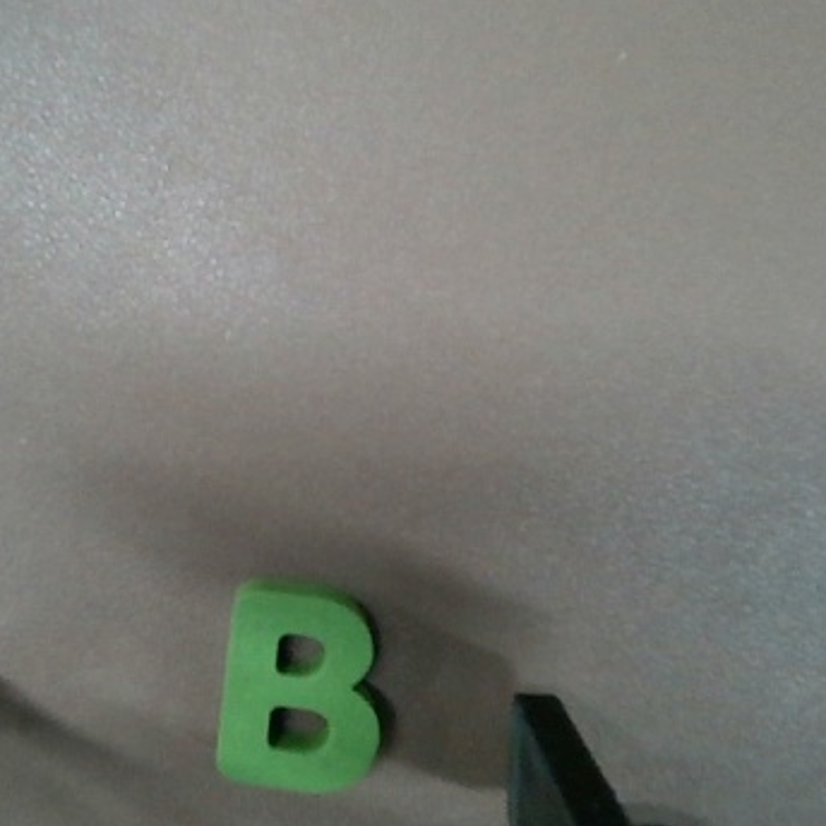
* **the green letter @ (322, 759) lateral side relative to the gripper:** right
